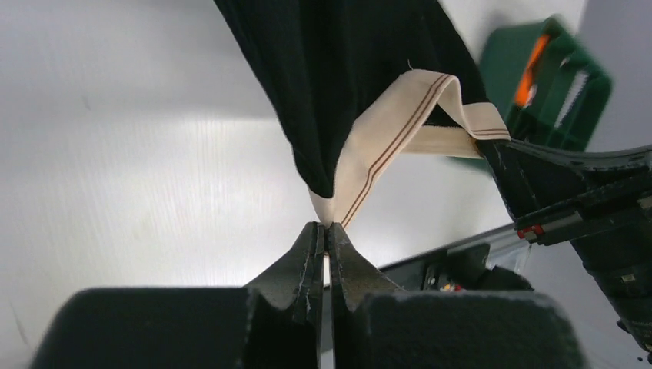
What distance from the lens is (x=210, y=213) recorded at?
0.38 m

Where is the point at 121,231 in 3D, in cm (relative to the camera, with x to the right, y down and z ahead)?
(-20.8, 4.4, 33.4)

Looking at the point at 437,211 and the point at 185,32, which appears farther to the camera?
the point at 437,211

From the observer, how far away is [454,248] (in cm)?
66.0

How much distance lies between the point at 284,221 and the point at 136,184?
0.17m

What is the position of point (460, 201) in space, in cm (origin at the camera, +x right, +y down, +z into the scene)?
(24.5, 2.5, 61.4)

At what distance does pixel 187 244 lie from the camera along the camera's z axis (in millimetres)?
374

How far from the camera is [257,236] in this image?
418 millimetres

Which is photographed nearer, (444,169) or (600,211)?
(600,211)

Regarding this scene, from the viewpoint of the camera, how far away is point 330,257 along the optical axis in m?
0.10

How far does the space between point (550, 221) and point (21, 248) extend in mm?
452

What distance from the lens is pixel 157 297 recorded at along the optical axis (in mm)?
33

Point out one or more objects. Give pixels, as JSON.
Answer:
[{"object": "beige waistband", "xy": [400, 123]}]

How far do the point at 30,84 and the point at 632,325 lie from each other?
496 millimetres

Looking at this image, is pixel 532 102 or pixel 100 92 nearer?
pixel 100 92

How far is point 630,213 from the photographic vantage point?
0.719 feet

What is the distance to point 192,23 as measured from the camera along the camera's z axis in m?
0.31

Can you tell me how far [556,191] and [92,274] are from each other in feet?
1.43
